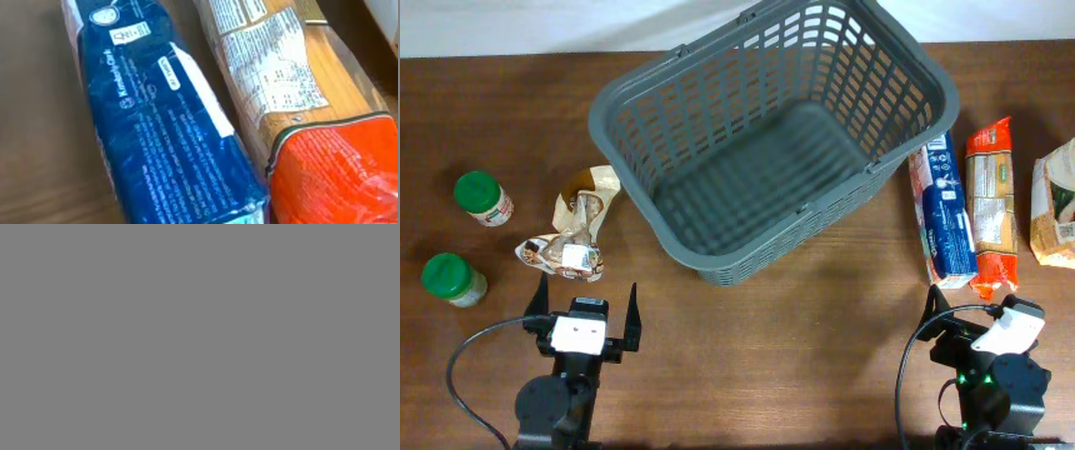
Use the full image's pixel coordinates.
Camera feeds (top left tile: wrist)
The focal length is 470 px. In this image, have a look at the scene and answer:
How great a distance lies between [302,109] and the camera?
0.768 feet

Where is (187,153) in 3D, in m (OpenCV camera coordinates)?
(-0.005, 0.018, 0.196)

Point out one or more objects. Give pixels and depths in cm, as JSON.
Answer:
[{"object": "orange pasta bag", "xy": [300, 114], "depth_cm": 23.0}, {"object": "blue packet", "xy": [157, 142], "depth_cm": 20.3}]

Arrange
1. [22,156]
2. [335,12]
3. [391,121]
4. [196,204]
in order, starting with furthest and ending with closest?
[335,12] > [22,156] > [391,121] > [196,204]

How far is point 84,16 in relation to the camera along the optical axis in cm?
28.1

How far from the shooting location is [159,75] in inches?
9.22

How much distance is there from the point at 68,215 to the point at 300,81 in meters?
0.153

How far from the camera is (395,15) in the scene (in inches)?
11.29

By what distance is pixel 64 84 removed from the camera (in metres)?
0.360

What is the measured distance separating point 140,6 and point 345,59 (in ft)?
0.397

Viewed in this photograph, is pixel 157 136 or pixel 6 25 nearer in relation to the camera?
pixel 157 136

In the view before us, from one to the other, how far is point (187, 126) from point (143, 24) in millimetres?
89

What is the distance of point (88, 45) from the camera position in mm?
263

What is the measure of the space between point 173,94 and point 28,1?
30.8 centimetres

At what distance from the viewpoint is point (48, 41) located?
40.7cm

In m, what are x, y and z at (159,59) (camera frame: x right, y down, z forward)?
(-0.021, -0.027, 0.244)

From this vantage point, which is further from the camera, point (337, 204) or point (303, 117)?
point (303, 117)

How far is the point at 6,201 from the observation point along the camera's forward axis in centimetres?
28.6
